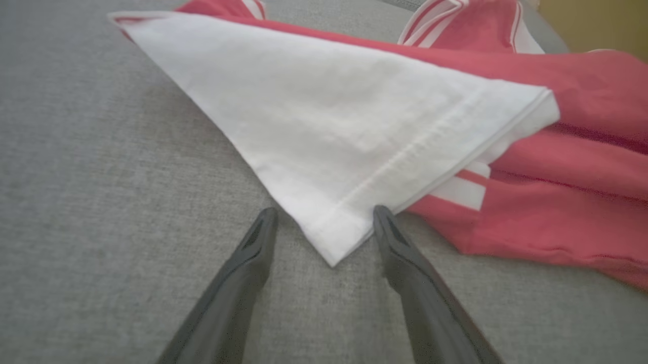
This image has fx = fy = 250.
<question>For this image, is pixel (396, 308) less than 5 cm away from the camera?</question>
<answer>nope</answer>
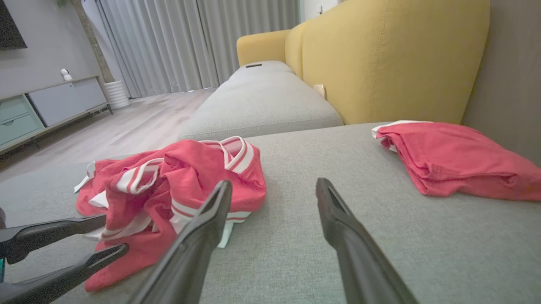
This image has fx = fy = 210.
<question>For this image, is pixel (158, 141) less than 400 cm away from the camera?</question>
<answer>yep</answer>
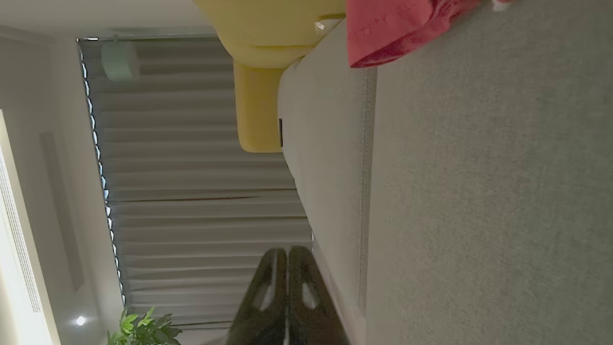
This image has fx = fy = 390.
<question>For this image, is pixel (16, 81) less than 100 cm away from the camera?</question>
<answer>nope</answer>
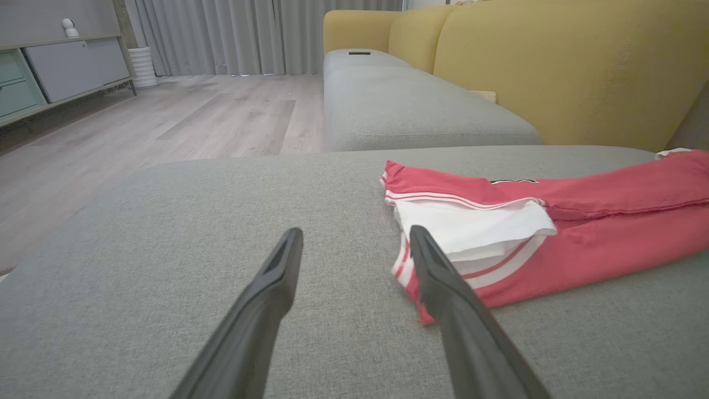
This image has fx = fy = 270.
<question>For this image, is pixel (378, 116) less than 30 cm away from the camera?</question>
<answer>nope</answer>
